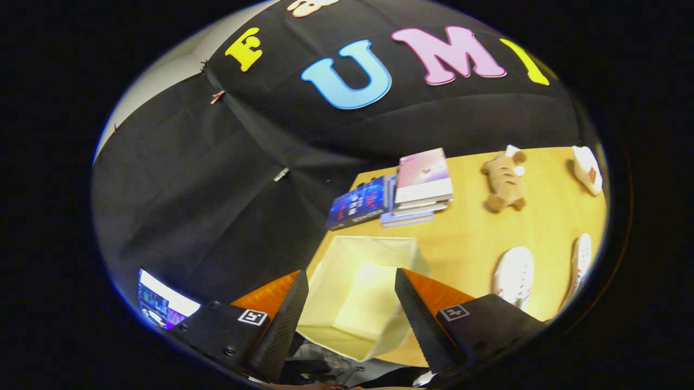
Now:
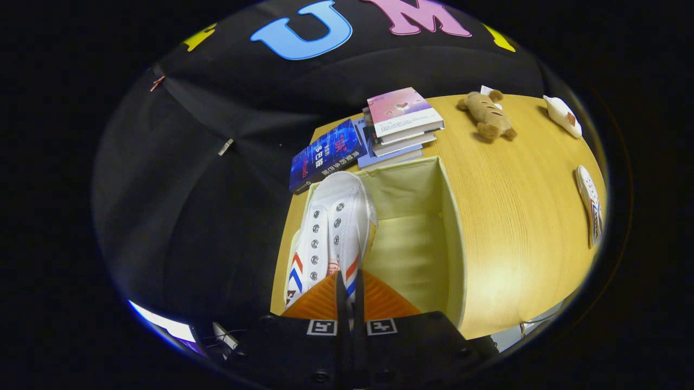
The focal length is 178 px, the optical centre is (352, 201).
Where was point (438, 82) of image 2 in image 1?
[472, 135]
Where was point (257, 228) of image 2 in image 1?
[293, 247]
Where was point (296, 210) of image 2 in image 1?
[327, 243]
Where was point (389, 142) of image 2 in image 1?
[405, 207]
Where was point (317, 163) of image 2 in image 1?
[351, 212]
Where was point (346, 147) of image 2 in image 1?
[373, 204]
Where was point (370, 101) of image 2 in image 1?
[402, 160]
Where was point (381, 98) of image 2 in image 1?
[412, 159]
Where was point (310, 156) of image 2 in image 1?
[347, 203]
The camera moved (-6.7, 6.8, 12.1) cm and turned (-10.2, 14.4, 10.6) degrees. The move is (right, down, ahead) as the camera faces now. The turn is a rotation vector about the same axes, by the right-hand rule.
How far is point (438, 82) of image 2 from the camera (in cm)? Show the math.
In image 1: (472, 135)
Lens distortion: too large to triangulate
Depth ≈ 46.6 cm
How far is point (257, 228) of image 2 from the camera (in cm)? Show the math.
In image 1: (293, 247)
Lens distortion: too large to triangulate
Depth ≈ 78.3 cm
